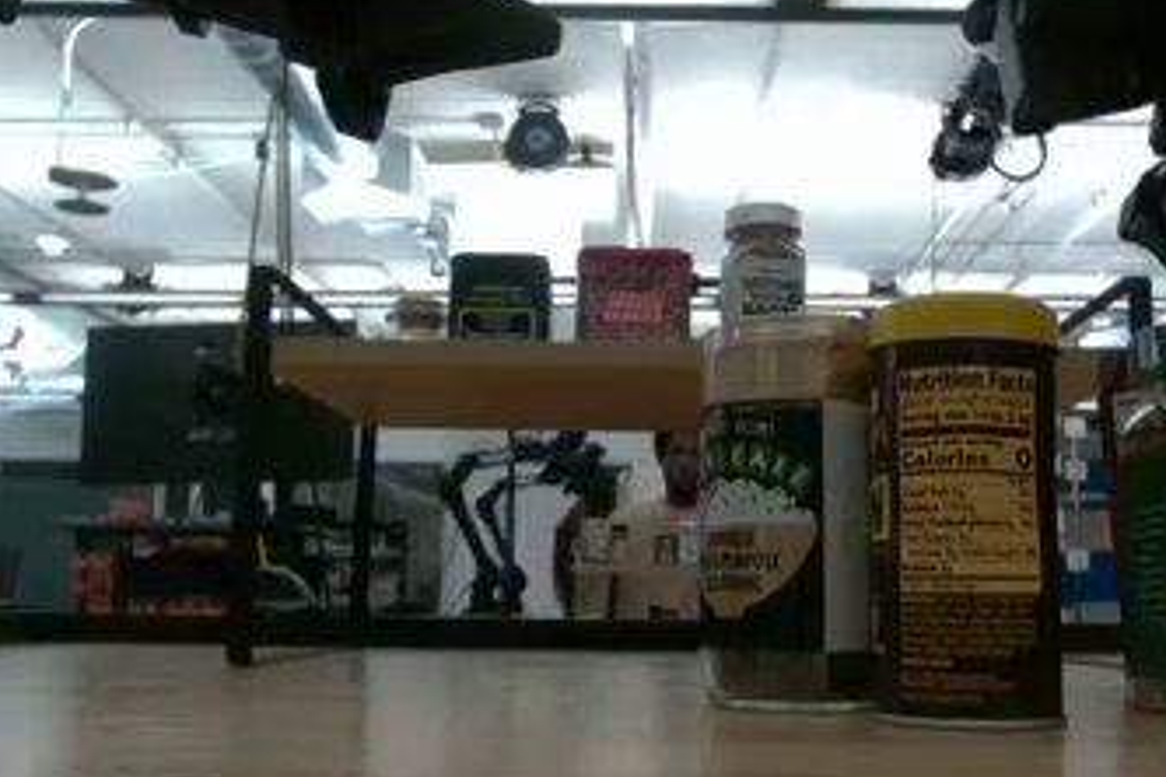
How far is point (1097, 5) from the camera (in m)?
0.30
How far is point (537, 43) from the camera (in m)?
0.45
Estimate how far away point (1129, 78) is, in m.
0.34
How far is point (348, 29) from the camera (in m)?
0.45
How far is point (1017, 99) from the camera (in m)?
0.34
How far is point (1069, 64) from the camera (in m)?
0.32
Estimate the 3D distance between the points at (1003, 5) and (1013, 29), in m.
0.01
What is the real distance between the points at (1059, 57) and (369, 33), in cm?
24.6
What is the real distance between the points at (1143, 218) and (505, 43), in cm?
24.5
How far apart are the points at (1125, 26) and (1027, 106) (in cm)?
3.9
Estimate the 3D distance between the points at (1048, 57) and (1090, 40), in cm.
1.2
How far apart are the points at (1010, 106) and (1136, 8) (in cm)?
4.7
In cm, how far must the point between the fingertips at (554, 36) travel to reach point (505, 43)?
2.1
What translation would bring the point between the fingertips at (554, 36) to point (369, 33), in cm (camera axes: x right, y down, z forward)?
-6.5, 1.2, -3.4
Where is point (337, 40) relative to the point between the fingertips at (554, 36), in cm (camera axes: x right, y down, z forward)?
-8.6, 0.2, -0.1
